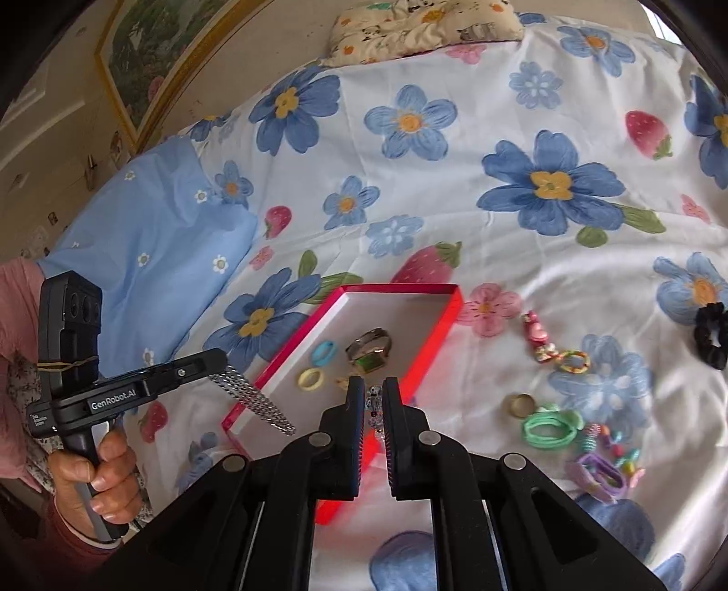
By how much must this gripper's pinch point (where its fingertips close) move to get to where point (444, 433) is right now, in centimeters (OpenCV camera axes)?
(6.4, 6.8, 9.1)

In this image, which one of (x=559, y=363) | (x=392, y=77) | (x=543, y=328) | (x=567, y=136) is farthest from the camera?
(x=392, y=77)

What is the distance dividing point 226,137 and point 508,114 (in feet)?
2.43

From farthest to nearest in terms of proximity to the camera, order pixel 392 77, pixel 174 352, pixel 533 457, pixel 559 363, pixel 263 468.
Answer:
pixel 174 352 → pixel 392 77 → pixel 559 363 → pixel 533 457 → pixel 263 468

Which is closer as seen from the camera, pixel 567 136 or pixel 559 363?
pixel 559 363

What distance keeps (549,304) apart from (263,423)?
37.6 centimetres

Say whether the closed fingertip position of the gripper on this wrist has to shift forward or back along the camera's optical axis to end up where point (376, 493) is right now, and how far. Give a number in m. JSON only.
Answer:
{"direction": "forward", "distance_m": 0.067}

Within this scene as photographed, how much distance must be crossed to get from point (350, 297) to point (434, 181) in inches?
11.50

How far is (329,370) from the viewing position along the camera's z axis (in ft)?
1.15

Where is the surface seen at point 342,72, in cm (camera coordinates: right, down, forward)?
(-5.6, -50.1, 42.7)

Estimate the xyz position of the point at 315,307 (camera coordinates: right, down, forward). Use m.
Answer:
(-0.092, -0.008, 0.469)

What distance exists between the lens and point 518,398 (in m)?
0.21

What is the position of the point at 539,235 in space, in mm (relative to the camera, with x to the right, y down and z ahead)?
(241, -108, 334)

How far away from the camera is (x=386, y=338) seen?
1.123 feet

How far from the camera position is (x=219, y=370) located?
0.19 metres

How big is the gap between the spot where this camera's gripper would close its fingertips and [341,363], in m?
0.23

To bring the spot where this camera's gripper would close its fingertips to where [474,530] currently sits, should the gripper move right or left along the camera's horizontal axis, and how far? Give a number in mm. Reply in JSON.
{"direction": "right", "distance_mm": 20}

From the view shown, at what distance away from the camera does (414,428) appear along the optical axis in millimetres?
85

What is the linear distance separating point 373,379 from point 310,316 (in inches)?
7.61

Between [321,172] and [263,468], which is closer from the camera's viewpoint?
[263,468]

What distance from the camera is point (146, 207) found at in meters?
0.65

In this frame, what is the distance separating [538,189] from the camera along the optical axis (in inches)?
15.71

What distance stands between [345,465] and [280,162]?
718mm

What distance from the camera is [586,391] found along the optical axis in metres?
0.18

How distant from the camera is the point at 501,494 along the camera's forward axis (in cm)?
5.5

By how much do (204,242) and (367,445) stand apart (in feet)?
2.34

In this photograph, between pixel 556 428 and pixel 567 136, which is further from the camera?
pixel 567 136
